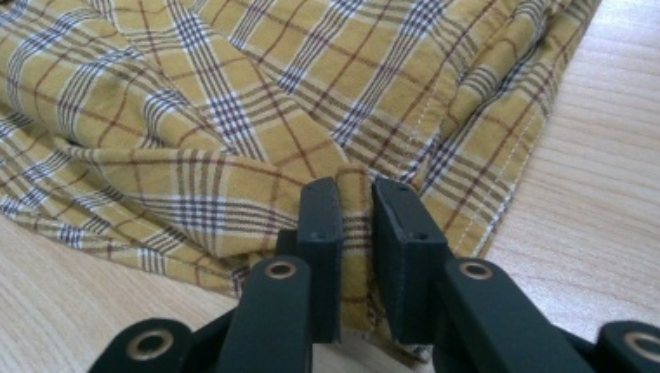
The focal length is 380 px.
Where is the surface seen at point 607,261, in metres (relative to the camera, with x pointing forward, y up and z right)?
(0.113, -0.022, 0.082)

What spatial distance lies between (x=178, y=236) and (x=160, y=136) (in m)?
0.038

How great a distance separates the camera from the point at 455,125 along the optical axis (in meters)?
0.123

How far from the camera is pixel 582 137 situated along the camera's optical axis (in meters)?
0.134

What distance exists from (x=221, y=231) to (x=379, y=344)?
0.051 m

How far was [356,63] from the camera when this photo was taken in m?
0.143

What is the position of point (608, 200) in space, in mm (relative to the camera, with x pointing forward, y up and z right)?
(122, -4, 89)

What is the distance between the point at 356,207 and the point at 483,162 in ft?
0.136

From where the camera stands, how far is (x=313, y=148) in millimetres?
124

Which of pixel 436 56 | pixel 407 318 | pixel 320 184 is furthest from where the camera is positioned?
pixel 436 56

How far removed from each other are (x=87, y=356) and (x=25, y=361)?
0.85 inches

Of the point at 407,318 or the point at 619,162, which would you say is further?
the point at 619,162

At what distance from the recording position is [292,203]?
0.366 ft

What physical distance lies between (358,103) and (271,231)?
2.24 inches

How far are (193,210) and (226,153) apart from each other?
20 mm

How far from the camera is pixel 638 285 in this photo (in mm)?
109

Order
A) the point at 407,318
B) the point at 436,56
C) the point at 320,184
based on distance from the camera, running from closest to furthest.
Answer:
the point at 407,318 < the point at 320,184 < the point at 436,56

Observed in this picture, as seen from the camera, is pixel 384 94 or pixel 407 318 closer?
pixel 407 318

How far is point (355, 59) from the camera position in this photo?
144 mm

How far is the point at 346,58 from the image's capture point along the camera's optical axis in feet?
0.480

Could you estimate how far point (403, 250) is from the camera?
7.5 centimetres

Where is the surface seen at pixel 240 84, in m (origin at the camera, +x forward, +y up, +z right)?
(0.143, 0.039, -0.034)
